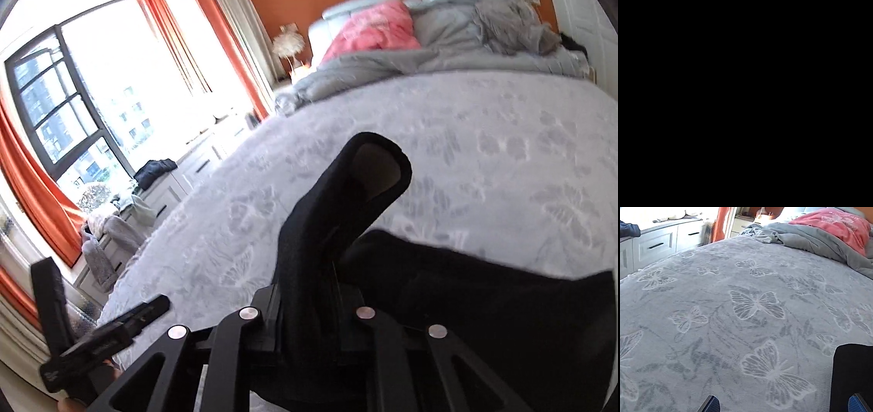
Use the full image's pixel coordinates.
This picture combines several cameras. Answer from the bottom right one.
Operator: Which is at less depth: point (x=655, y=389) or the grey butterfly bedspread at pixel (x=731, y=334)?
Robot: point (x=655, y=389)
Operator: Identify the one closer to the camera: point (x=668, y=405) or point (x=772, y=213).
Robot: point (x=668, y=405)
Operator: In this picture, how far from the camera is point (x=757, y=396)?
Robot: 216 millimeters
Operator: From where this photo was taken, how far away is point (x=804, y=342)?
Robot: 317 millimeters
